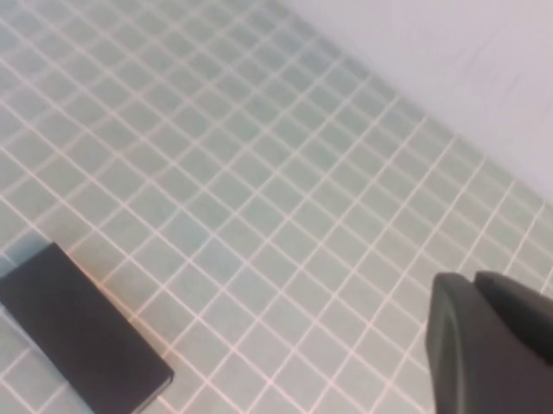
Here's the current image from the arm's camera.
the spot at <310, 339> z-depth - 0.53 meters
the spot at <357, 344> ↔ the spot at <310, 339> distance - 0.05 meters
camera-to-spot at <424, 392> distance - 0.53 meters
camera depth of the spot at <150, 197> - 0.57 meters
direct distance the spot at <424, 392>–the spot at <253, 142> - 0.33 meters
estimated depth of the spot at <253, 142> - 0.63 meters
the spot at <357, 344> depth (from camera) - 0.54 meters
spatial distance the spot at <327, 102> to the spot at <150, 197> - 0.26 meters
